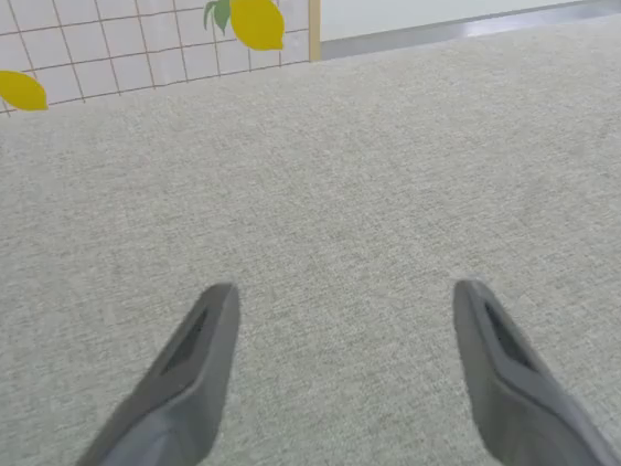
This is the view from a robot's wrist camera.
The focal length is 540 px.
Let me know the depth of point 431,391.
A) 0.093 meters
B) 0.148 meters
Answer: B
Give me the depth of point 75,336.
A) 0.234 meters
B) 0.163 meters
C) 0.336 meters
Answer: B
From this vantage point, how far off is point 603,210?
A) 0.414 meters
B) 0.212 meters
Answer: B
Calculate the distance from point 75,336 to point 140,77.
A) 1.269 meters
B) 4.069 meters
C) 0.708 meters
D) 2.272 meters
Answer: C
please estimate depth for point 51,85
A) 1.153 meters
B) 0.505 meters
C) 0.763 meters
D) 0.334 meters
Answer: C
Find which of point 87,385 and point 372,160 lies farther from the camera.
A) point 372,160
B) point 87,385
Answer: A
How far into the scene is point 140,77, counting from the camera?
A) 0.799 meters
B) 1.677 meters
Answer: A
